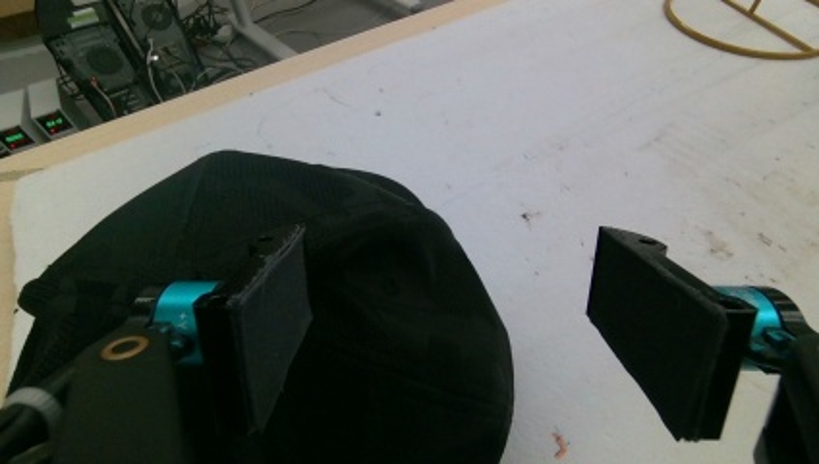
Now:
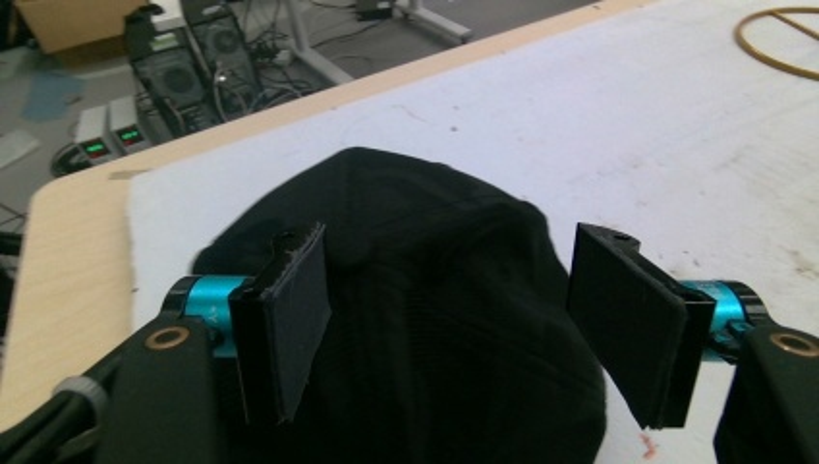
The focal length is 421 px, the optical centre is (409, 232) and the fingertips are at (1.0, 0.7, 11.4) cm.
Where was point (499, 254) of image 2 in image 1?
[382, 266]
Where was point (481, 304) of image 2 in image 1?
[358, 324]
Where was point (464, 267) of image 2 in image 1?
[333, 287]
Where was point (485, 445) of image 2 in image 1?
out of view
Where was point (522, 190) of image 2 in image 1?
[446, 178]
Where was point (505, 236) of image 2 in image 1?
[387, 247]
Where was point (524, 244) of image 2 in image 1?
[413, 252]
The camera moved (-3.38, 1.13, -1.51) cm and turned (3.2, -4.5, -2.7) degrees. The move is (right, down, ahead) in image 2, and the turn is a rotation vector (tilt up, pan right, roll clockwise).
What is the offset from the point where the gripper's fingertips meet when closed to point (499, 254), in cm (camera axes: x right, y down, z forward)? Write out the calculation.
In image 1: (382, 266)
Lens distortion: small
With the camera's turn undone = (382, 266) rotated by (-3.2, 4.5, 2.7) degrees = (413, 289)
Disparity in x = 413 − 499 = -86 px
Pixels from centre = 413 − 409 = 4 px
Depth = (focal length × move right − pixels from centre × move ahead) ÷ disparity = (421 × (-3.38) − 4 × (-1.51)) ÷ (-86) = (-1422.98 − (-6.04)) ÷ (-86) = -1416.94 ÷ (-86) = 16.5 cm
Right of the camera = (x − centre x) × depth ÷ focal length = (499 − 409) × 16.5 ÷ 421 = 3.5 cm
Down from the camera = (y − centre y) × depth ÷ focal length = (254 − 232) × 16.5 ÷ 421 = 0.9 cm
Offset = (right, down, depth) − fingertips = (3.5, 0.9, 16.5) − (1.0, 0.7, 11.4) = (2.5, 0.2, 5.1) cm
Between the fingers? no
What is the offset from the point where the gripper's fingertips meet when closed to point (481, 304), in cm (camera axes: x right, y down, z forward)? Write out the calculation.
In image 1: (358, 324)
Lens distortion: small
With the camera's turn undone = (358, 324) rotated by (-3.2, 4.5, 2.7) degrees = (386, 346)
Disparity in x = 386 − 481 = -95 px
Pixels from centre = 386 − 409 = -23 px
Depth = (focal length × move right − pixels from centre × move ahead) ÷ disparity = (421 × (-3.38) − (-23) × (-1.51)) ÷ (-95) = (-1422.98 − 34.73) ÷ (-95) = -1457.71 ÷ (-95) = 15.3 cm
Right of the camera = (x − centre x) × depth ÷ focal length = (481 − 409) × 15.3 ÷ 421 = 2.6 cm
Down from the camera = (y − centre y) × depth ÷ focal length = (304 − 232) × 15.3 ÷ 421 = 2.6 cm
Offset = (right, down, depth) − fingertips = (2.6, 2.6, 15.3) − (1.0, 0.7, 11.4) = (1.6, 1.9, 3.9) cm
Between the fingers? no
